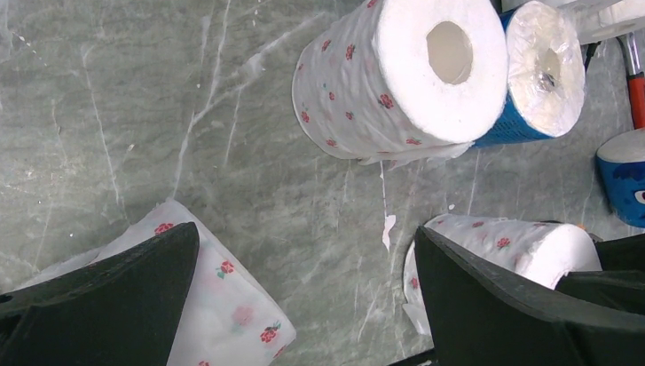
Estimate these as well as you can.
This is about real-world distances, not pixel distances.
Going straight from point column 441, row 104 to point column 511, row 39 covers 10cm.
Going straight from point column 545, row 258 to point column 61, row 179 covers 32cm.
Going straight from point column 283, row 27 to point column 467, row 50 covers 14cm.
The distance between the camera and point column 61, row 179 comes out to 23cm.
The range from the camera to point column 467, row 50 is 24cm.
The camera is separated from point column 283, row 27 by 30cm.
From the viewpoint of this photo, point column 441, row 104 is 22cm away.
